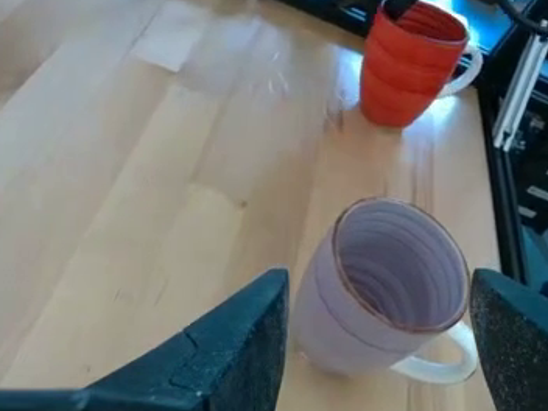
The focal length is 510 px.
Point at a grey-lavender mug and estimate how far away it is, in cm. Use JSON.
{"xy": [383, 288], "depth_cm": 33.6}
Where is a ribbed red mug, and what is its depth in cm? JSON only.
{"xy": [418, 45], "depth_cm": 45.0}
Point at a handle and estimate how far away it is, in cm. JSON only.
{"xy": [425, 371], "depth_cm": 31.5}
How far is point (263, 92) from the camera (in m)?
0.484
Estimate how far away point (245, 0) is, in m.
0.571
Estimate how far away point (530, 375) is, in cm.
8.0
